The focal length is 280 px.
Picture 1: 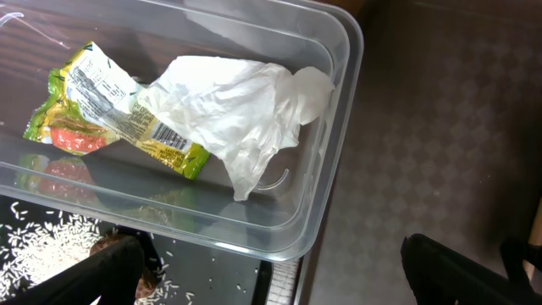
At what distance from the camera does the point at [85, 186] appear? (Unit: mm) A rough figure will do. about 185 millimeters
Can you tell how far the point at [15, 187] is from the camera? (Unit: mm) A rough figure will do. about 147 millimeters
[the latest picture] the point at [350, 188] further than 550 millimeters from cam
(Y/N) N
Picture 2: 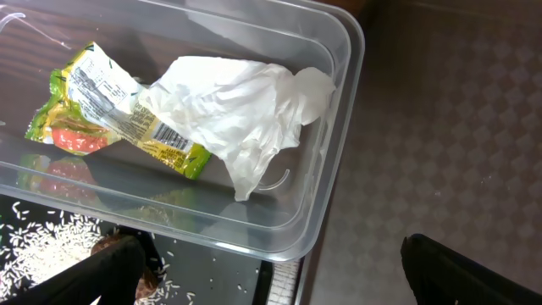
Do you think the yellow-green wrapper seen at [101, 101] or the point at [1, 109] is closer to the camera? the yellow-green wrapper seen at [101, 101]
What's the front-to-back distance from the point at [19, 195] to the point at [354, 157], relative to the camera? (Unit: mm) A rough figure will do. about 85 millimeters
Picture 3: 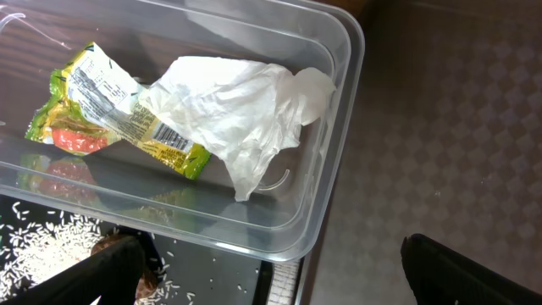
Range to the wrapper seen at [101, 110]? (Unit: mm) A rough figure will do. about 209 millimeters
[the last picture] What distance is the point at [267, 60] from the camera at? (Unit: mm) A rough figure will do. about 224 millimeters
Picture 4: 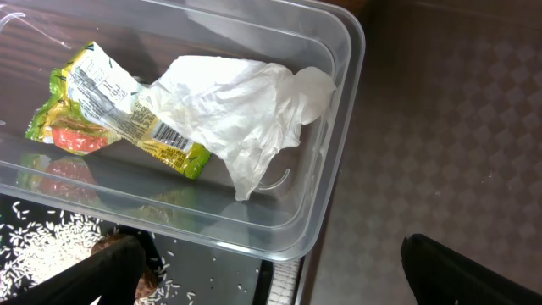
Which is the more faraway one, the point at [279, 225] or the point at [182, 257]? the point at [182, 257]
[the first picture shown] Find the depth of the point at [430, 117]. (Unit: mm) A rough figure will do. about 225 millimeters
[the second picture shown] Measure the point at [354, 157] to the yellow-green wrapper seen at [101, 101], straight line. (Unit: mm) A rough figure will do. about 204 millimeters
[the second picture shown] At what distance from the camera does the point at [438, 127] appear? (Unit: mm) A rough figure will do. about 225 millimeters
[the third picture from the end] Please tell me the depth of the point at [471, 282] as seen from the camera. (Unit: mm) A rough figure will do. about 65 millimeters
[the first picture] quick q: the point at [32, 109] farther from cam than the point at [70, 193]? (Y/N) Y
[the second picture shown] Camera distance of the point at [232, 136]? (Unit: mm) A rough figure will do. about 206 millimeters
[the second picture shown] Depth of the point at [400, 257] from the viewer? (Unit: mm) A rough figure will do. about 230 millimeters
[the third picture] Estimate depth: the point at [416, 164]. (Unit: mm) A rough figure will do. about 227 millimeters
